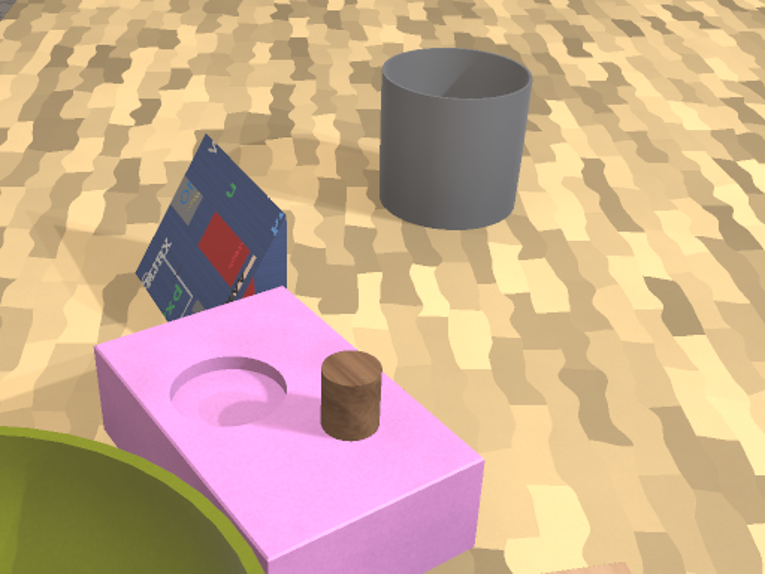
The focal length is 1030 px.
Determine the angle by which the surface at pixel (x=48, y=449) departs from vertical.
2°
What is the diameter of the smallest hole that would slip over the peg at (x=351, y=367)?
14 mm
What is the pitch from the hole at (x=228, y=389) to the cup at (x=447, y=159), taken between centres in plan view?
173 mm
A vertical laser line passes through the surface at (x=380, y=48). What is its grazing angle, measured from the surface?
90°
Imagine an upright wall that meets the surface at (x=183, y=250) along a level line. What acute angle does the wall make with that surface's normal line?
59°
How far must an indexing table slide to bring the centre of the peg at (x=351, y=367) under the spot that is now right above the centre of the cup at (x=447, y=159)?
175 mm
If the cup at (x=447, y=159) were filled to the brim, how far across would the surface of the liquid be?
52 mm
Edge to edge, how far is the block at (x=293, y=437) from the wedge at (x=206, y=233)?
6 mm
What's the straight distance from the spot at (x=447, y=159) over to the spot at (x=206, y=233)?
94 mm
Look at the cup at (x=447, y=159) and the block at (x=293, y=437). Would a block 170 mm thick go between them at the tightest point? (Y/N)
N
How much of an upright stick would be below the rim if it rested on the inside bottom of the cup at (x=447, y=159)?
42 mm
